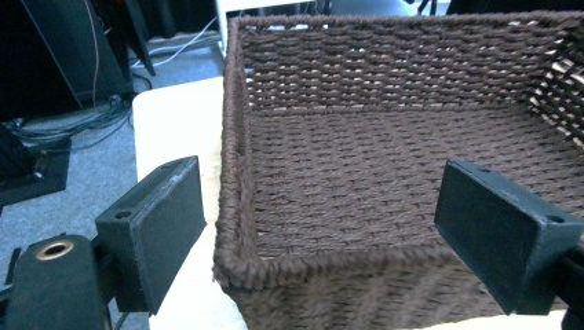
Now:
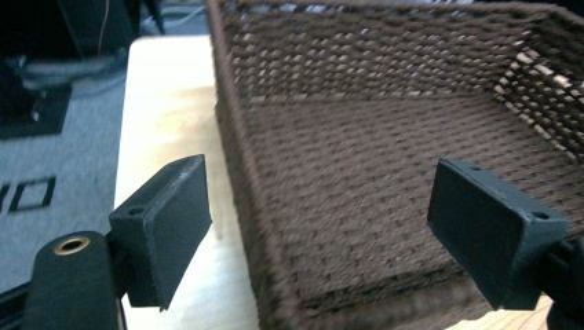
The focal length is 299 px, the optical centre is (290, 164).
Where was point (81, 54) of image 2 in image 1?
[81, 107]
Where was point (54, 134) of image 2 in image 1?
[58, 190]
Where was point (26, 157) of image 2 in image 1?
[34, 218]
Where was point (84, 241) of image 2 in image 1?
on the gripper
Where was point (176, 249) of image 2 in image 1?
on the gripper
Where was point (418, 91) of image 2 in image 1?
[440, 103]
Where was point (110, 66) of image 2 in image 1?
[106, 114]
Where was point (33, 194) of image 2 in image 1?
hidden
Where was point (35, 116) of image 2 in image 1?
[37, 175]
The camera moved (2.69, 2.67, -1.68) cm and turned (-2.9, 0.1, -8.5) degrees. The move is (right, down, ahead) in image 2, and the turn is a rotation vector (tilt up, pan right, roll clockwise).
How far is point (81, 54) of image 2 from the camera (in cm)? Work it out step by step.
Match in image 1: (81, 107)
Lens distortion: small
Corrected for the turn = (81, 107) rotated by (2.9, -0.1, 8.5) degrees = (89, 60)
Shift in x = 89 - 81 = 8 px, too small to triangulate
Estimated depth: about 131.9 cm
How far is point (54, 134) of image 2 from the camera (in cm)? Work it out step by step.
Match in image 1: (58, 190)
Lens distortion: small
Corrected for the turn = (58, 190) rotated by (2.9, -0.1, 8.5) degrees = (57, 140)
Shift in y = 140 - 134 = 6 px, too small to triangulate
Estimated depth: about 108.8 cm
